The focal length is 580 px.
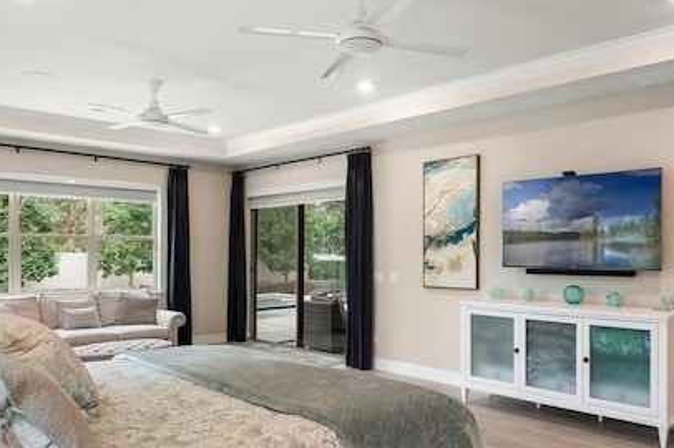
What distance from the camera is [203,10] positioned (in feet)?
11.9

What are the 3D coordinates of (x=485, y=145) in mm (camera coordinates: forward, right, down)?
(5458, 1426, -750)

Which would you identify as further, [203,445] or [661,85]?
[661,85]

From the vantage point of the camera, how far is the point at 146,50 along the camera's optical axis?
4.33 meters

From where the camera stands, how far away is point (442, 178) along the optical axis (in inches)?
227

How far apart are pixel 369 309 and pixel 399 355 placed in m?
0.61

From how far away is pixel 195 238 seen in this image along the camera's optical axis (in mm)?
8161

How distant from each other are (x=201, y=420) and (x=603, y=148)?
395cm

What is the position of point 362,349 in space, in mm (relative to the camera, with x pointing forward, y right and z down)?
(6373, 295, 1404)

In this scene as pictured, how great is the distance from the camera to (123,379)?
2722mm

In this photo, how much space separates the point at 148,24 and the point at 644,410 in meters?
4.21

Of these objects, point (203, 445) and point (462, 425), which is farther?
point (462, 425)

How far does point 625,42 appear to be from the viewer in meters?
3.93

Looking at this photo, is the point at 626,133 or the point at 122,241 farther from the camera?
the point at 122,241

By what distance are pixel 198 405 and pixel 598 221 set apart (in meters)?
3.53

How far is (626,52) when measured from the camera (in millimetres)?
3958

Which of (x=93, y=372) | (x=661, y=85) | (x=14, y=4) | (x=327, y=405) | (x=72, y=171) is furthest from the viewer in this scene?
(x=72, y=171)

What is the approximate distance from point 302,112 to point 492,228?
7.57ft

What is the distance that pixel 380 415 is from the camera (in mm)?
2007

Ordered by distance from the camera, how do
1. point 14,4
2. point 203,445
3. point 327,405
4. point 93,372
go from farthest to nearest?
point 14,4
point 93,372
point 327,405
point 203,445

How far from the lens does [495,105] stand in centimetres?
496

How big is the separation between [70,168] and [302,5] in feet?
15.6

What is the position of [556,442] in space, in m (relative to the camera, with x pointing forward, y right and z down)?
(3.86, 1.53, 1.51)
